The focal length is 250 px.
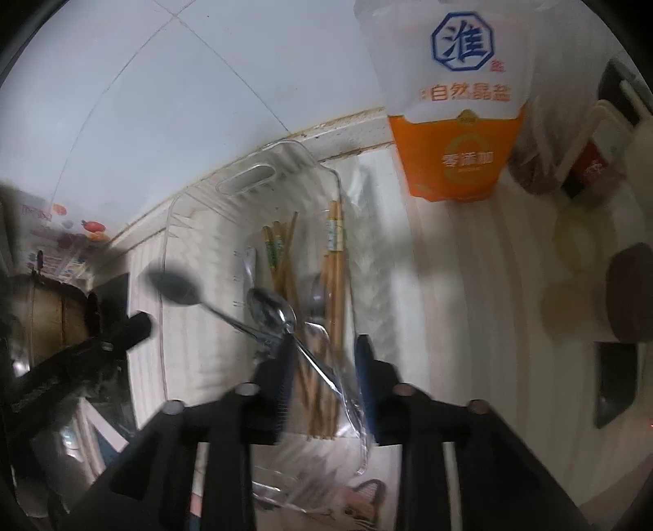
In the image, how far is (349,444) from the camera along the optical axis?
0.210 metres

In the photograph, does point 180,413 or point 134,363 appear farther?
point 134,363

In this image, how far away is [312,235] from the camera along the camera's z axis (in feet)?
0.872

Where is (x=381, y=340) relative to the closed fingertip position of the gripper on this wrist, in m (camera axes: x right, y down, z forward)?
(0.049, 0.020, 0.091)

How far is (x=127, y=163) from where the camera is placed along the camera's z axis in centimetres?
22.4

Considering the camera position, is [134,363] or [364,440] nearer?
[364,440]

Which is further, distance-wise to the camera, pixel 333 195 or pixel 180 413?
pixel 333 195

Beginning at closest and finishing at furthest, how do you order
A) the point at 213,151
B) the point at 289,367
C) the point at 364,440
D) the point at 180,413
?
the point at 180,413 → the point at 289,367 → the point at 364,440 → the point at 213,151

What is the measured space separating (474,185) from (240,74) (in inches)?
8.91

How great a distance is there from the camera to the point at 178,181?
0.294 metres

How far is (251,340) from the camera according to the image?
0.898 feet

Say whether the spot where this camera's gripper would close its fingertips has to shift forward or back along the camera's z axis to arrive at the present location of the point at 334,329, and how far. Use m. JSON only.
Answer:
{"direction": "forward", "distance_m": 0.106}

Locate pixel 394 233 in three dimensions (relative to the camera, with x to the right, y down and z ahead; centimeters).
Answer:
(6.6, -4.2, 23.3)

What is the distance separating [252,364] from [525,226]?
32.2 centimetres

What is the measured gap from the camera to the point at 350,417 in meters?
0.214

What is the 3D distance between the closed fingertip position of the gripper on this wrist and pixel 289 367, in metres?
0.033

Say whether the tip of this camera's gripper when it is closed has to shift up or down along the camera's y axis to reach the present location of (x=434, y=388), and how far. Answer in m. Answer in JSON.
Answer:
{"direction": "down", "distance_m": 0.061}

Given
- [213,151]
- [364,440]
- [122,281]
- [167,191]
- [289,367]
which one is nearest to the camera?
[289,367]

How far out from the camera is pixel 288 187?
288 mm

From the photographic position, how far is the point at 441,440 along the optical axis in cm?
5.5

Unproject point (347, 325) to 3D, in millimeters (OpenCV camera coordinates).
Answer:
(20, 45, 234)

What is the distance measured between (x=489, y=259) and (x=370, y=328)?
129 mm

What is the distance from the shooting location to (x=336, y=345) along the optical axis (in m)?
0.231

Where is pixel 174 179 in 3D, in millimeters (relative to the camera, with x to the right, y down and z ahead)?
(-209, -135, 287)

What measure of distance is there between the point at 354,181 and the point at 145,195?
313mm

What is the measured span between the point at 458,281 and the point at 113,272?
70.4 cm

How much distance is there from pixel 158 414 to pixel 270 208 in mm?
265
